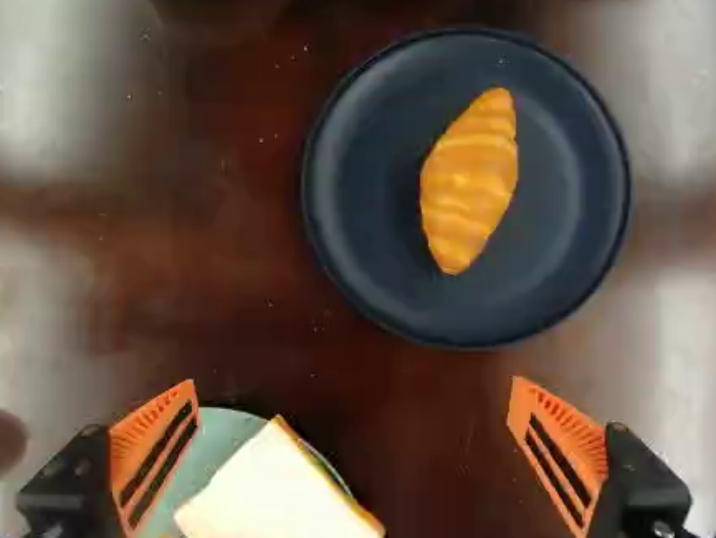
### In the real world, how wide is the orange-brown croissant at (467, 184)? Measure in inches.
About 2.6 inches, judging by the image.

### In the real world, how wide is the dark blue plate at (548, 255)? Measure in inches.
About 10.1 inches, judging by the image.

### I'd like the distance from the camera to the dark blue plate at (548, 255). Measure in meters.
I'd say 0.314 meters.

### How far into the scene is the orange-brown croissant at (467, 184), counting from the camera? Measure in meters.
It's 0.278 meters away.

